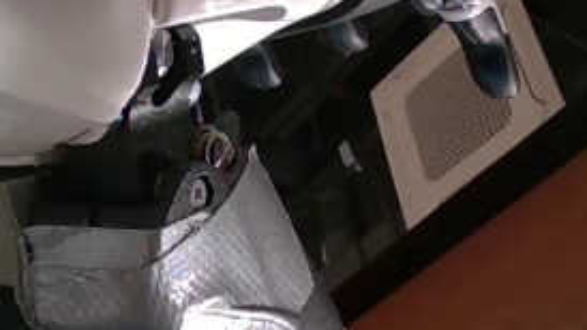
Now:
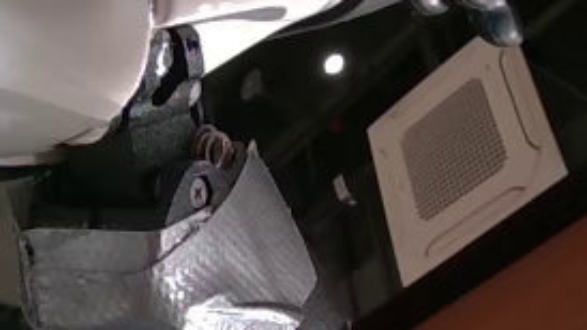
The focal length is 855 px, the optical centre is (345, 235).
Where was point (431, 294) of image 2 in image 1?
[436, 237]
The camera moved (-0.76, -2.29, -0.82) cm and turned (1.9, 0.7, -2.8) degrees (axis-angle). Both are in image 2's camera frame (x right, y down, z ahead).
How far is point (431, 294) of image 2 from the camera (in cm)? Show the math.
In image 1: (436, 237)
Lens distortion: small
Corrected for the turn = (436, 237) rotated by (-1.9, -0.7, 2.8) degrees = (425, 270)
Parallax in y = 270 − 294 = -24 px
Pixels from centre = 270 − 235 = 35 px
Depth = (focal length × move down − pixels from centre × move ahead) / parallax = (855 × (-2.29) − 35 × (-0.82)) / (-24) = (-1957.95 − (-28.7)) / (-24) = -1929.25 / (-24) = 80.4 cm
